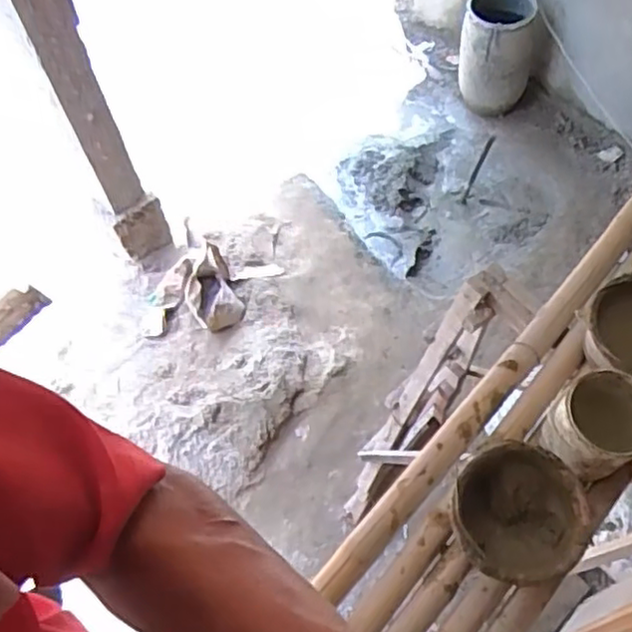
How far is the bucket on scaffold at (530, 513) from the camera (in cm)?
126.8
